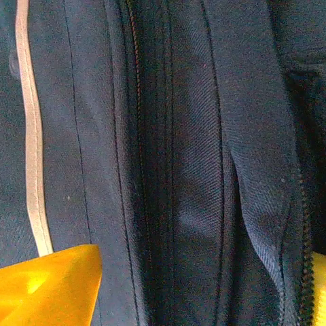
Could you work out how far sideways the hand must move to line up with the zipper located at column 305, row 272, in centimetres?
right by 3.1
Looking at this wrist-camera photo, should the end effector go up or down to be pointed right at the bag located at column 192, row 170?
up
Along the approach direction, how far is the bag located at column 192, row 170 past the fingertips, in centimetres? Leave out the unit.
1.8
